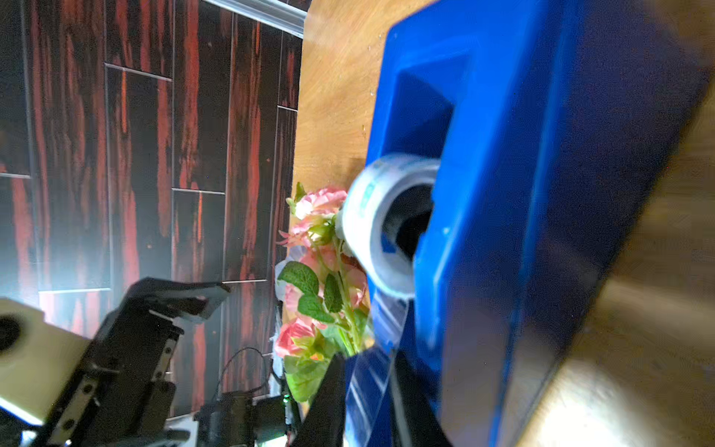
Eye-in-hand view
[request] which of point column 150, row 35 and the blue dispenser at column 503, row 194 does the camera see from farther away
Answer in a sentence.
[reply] I'd go with point column 150, row 35.
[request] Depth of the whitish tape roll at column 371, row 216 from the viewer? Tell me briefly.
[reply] Somewhere near 63 mm.
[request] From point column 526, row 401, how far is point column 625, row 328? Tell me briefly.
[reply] About 39 mm apart.
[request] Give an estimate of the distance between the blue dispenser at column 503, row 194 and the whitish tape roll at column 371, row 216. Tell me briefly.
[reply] 29 mm
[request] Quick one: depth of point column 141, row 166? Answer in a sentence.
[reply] That's 577 mm.
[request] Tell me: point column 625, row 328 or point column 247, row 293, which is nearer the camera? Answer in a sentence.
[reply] Point column 625, row 328 is closer to the camera.
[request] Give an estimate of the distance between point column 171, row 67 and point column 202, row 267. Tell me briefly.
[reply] About 453 mm, straight-line.
